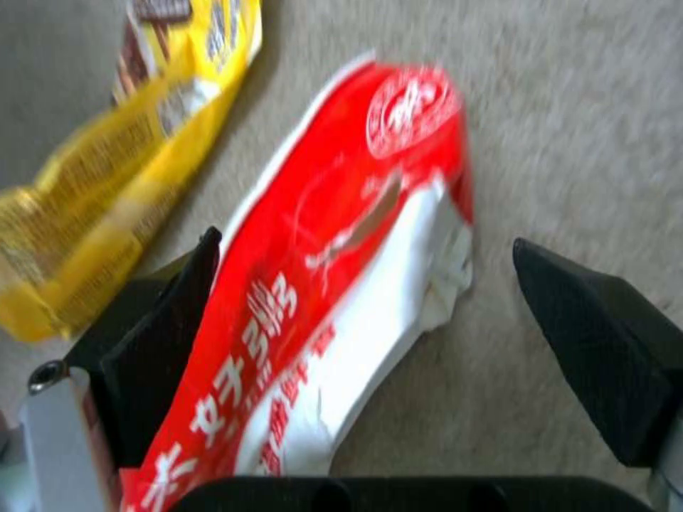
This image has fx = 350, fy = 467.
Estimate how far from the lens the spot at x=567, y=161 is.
15.5 cm.
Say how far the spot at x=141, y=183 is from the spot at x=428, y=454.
15.5 cm.
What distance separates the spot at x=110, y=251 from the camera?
15.5 cm.
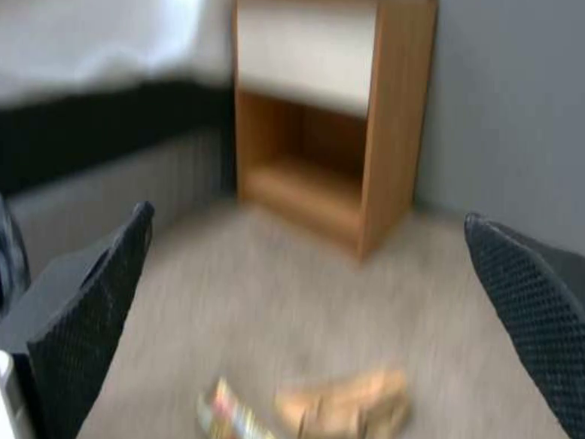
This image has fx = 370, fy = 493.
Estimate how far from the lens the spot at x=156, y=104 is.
82.5 cm.
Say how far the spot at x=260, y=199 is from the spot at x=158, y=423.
57.5 cm.
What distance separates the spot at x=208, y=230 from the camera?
91.5 cm.
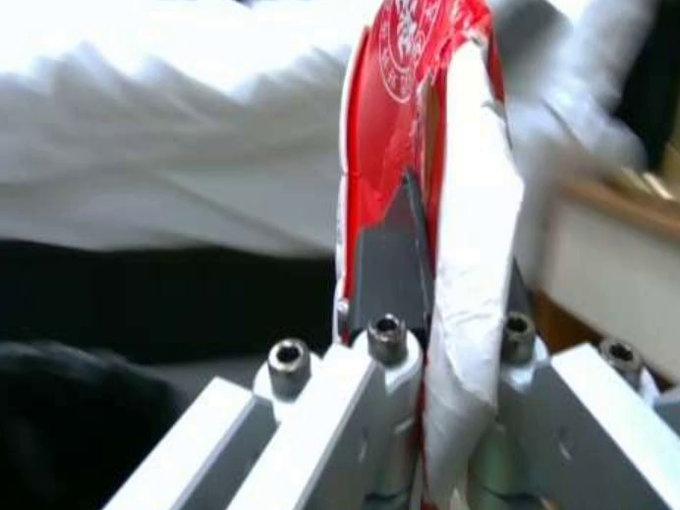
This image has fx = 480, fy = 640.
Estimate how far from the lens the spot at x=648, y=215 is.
68.6 cm.
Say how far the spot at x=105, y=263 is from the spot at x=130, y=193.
8.0 cm.
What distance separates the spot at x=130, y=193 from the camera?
56.1 cm.
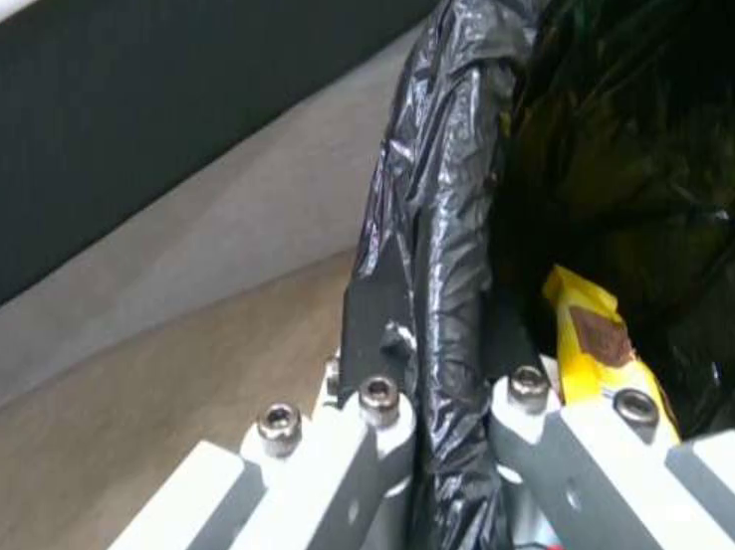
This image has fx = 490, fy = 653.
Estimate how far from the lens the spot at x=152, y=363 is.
50.5 cm.
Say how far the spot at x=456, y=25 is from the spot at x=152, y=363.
47.0 cm.
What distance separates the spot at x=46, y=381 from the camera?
51.5 cm.
